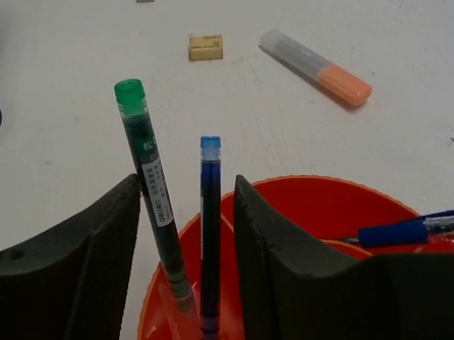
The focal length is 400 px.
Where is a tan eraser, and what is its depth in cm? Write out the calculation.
Position in the image: (205, 48)
Endpoints: (189, 49), (222, 46)
Span in the image = √((222 - 189)² + (49 - 46)²) = 33 px
Real span ≈ 3.3 cm
Distance = focal length · real span / span in the image = 400 · 3.3 / 33 = 40.0 cm
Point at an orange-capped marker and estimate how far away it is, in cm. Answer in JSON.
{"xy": [310, 65], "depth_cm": 35.9}
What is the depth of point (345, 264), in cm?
7.1
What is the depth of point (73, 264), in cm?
7.4
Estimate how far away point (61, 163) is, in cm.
33.1
